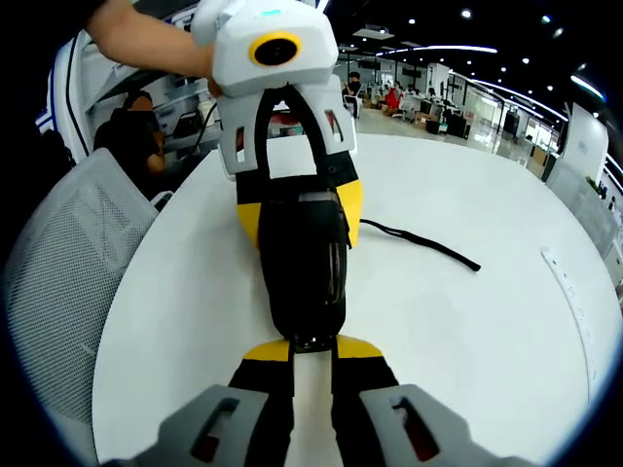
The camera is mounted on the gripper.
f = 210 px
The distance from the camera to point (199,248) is 19.7 centimetres.
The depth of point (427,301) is 14.7 centimetres.
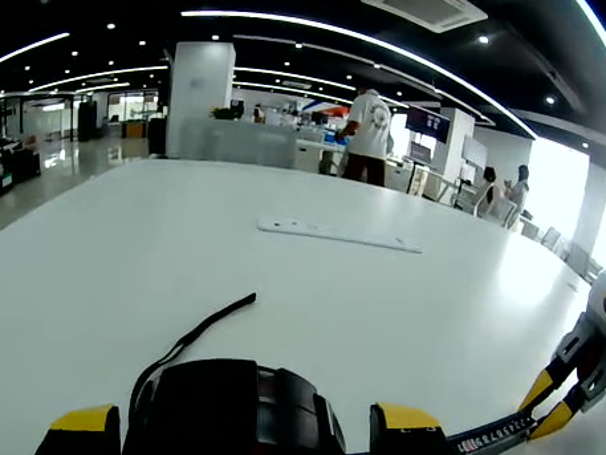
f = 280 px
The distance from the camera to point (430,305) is 31.7 centimetres.
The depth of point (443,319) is 29.5 centimetres.
